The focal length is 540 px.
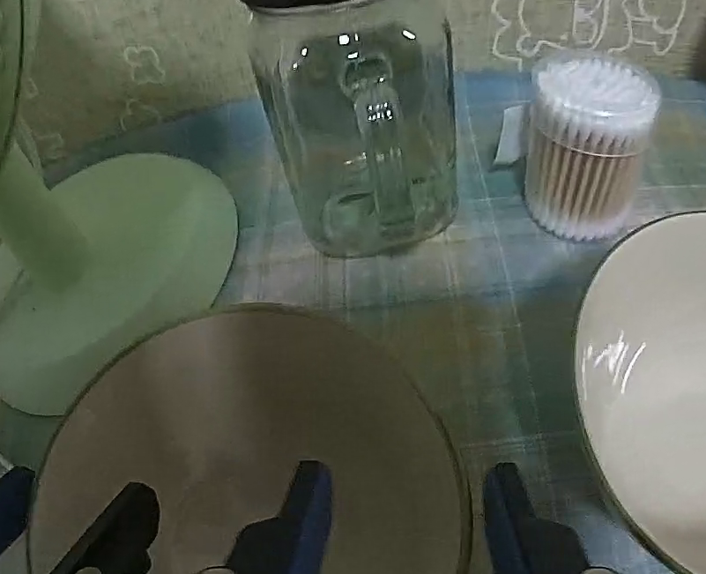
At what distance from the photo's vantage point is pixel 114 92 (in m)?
0.323

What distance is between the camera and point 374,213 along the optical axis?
0.737ft

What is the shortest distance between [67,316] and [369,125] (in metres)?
0.170

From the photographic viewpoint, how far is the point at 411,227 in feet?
0.780

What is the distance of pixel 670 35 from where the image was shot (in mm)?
279

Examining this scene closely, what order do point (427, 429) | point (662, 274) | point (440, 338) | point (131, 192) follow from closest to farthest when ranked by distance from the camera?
point (427, 429)
point (662, 274)
point (440, 338)
point (131, 192)

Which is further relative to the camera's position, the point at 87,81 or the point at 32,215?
the point at 87,81

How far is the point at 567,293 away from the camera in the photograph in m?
0.223

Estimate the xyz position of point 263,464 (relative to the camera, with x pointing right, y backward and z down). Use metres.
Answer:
(-0.029, -0.163, 0.055)

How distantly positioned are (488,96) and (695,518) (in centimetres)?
25.2

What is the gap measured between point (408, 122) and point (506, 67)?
170 mm

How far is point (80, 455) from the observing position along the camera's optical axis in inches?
5.70

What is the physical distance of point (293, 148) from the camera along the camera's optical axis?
8.10 inches

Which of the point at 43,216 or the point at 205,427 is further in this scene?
the point at 43,216

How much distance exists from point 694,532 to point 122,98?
0.388 metres

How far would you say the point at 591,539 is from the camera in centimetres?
16.1

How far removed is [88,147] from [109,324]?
0.187m

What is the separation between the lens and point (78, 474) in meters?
0.142

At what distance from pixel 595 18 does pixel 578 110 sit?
14.2 cm

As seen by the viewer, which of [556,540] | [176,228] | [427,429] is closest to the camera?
[556,540]

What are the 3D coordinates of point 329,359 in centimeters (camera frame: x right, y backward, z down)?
(-0.7, -14.9, 2.0)

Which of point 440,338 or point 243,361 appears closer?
point 243,361

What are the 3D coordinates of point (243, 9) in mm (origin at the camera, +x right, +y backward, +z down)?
(-66, -285, -163)
